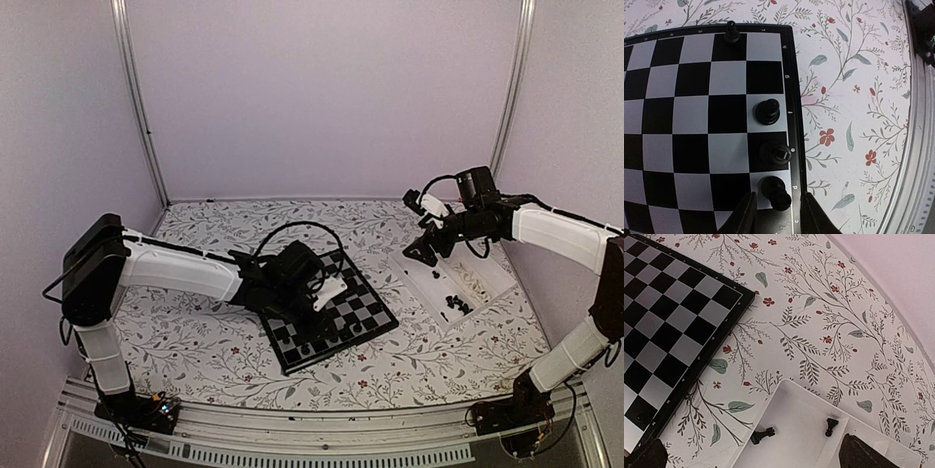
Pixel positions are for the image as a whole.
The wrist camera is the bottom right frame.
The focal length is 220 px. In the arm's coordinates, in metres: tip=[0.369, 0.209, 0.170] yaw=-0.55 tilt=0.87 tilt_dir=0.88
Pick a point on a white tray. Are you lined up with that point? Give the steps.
White tray: at (798, 464)
Where the gripper would land if lowered straight down: (730, 440)
Offset right in the picture ≈ 0.084 m
Offset up in the picture ≈ -0.037 m
Picture right, in the arm's axes = (cos(yaw), sin(yaw)) = (cos(-0.55), sin(-0.55)) = (0.853, -0.523)
Picture up, in the arm's axes = (-sin(yaw), cos(yaw)) = (0.523, 0.853)
Move = offset right · picture right + offset up · picture up = 0.084 · (0.853, -0.523) + (-0.037) · (0.523, 0.853) = (0.052, -0.075) m
New position = tip + move = (0.369, 0.209) + (0.052, -0.075) = (0.421, 0.134) m
Distance to move = √(0.052² + (-0.075)²) = 0.091 m
Lined up (within 0.02 m)? 0.091 ≥ 0.02, so no
